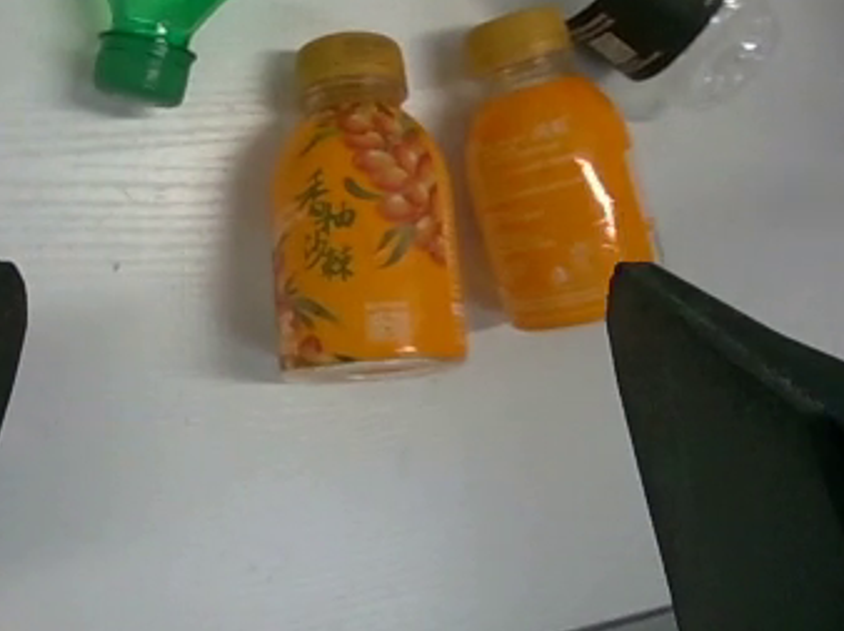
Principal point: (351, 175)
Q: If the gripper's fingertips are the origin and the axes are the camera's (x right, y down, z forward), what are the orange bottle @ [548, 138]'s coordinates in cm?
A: 7.6, -3.0, 20.1
